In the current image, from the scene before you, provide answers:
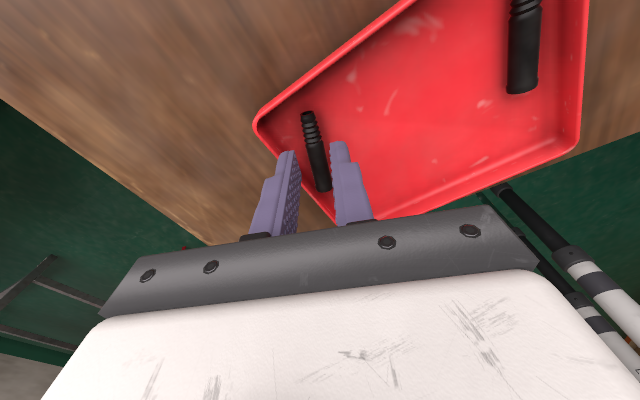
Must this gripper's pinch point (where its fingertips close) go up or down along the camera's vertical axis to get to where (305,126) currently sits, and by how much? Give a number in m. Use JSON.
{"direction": "up", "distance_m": 0.025}

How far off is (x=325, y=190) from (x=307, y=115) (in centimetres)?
6.3

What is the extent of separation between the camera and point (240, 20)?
13.5 centimetres

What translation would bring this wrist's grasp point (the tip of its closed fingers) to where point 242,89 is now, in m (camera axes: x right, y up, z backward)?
(-0.051, 0.051, -0.008)

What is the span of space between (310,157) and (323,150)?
0.037 ft

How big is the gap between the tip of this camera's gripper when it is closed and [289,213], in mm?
56

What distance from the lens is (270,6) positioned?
13.1 centimetres

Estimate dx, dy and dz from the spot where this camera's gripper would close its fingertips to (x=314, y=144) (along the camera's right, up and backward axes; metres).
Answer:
(-0.001, 0.014, -0.017)

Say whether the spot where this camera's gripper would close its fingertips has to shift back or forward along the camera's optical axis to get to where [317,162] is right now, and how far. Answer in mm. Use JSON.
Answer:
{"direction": "forward", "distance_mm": 25}

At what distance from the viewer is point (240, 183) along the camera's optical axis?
0.21 metres

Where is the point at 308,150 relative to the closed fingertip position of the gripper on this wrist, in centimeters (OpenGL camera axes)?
(-0.5, 1.0, -2.1)

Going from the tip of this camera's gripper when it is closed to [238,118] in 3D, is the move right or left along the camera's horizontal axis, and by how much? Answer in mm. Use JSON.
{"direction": "left", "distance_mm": 58}

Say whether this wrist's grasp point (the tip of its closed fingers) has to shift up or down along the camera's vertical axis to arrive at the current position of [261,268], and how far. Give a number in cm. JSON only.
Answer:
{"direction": "down", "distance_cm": 4.6}

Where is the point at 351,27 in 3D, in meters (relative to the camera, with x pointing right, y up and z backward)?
(0.019, 0.105, -0.137)

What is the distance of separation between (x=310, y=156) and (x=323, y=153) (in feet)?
0.03

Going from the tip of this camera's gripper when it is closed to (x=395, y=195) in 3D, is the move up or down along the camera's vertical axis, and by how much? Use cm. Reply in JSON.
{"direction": "down", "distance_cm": 2.3}

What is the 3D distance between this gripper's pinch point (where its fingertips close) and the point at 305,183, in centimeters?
4.1

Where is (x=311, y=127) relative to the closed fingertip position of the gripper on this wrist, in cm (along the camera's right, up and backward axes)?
(-0.3, 2.4, -1.0)

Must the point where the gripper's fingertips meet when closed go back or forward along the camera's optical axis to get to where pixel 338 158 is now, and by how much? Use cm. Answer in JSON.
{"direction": "back", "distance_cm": 2.6}

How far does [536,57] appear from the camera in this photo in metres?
0.13
